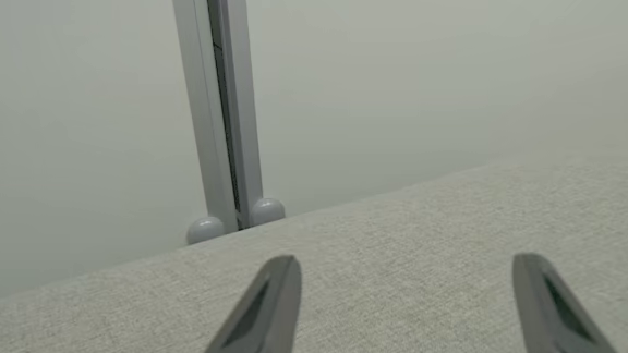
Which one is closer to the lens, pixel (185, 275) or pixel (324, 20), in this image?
pixel (185, 275)

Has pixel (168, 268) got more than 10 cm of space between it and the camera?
yes

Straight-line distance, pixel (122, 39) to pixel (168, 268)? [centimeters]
29.5 cm

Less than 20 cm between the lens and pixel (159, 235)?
no

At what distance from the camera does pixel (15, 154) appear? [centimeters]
50.3 cm

